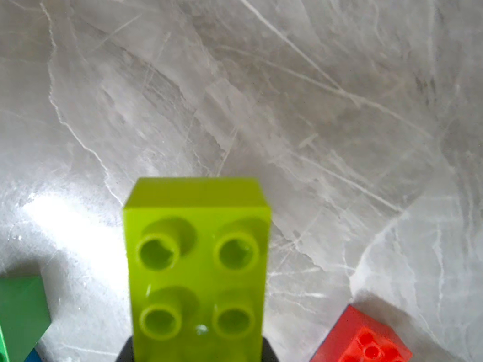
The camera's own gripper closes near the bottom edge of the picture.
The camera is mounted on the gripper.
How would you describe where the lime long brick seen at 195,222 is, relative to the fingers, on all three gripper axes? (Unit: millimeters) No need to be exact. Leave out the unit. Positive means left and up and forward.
(1, 51, -8)
